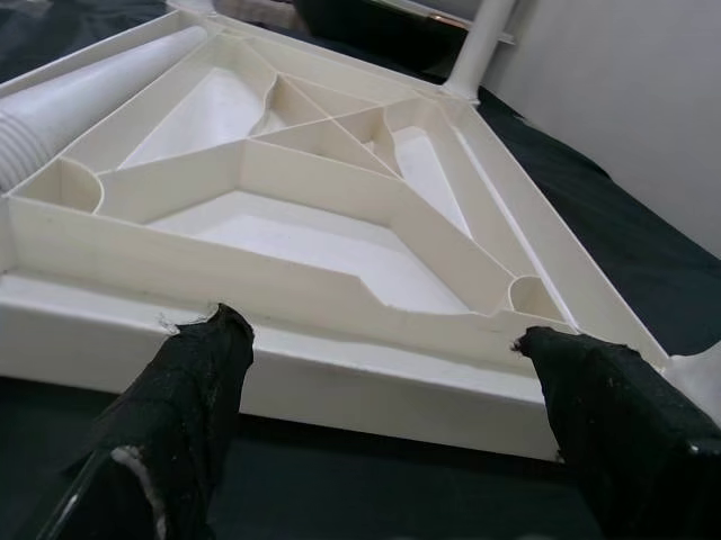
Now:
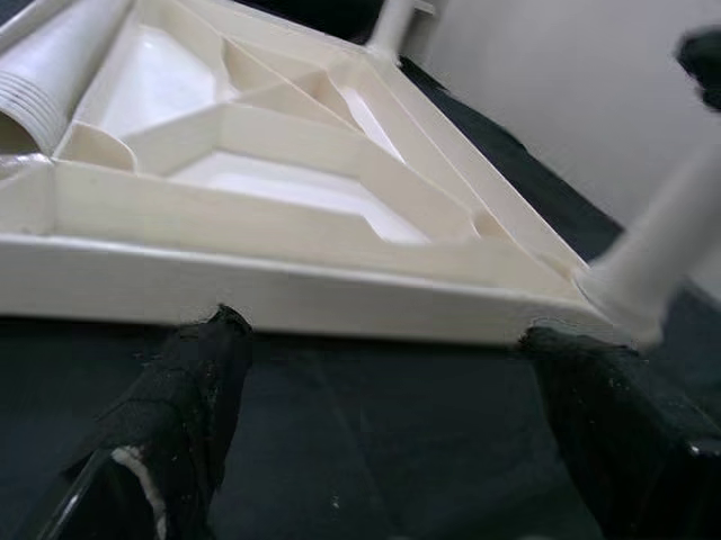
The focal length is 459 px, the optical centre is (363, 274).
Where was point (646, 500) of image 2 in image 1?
on the gripper
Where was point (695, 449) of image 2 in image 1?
on the gripper
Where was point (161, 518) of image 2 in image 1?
on the gripper
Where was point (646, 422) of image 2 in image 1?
on the gripper
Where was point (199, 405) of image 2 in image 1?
on the gripper
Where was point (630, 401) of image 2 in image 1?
on the gripper
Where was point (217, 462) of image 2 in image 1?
on the gripper
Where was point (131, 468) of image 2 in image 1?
on the gripper
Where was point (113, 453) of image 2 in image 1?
on the gripper
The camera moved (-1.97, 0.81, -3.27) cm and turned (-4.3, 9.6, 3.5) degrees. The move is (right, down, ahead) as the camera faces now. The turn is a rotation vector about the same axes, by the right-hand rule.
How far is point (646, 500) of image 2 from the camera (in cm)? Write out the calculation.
Match in image 1: it moves with the camera, so can't triangulate
Depth ≈ 6.5 cm
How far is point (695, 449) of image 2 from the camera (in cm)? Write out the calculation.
Match in image 1: it moves with the camera, so can't triangulate
Depth ≈ 5.9 cm
